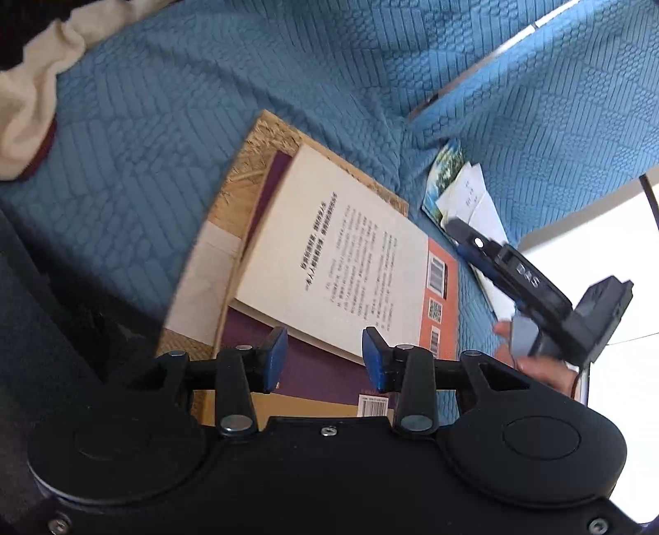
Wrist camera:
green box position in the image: not found
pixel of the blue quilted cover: (173, 136)
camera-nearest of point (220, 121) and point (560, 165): point (220, 121)
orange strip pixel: (442, 296)
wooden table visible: no
